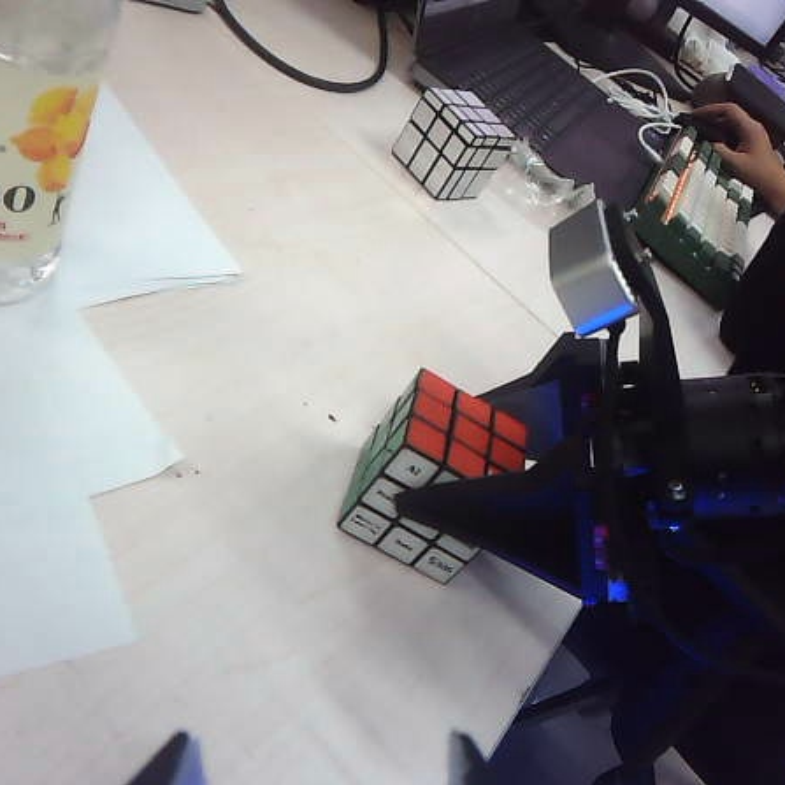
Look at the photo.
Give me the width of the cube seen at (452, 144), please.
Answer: 8.0 centimeters.
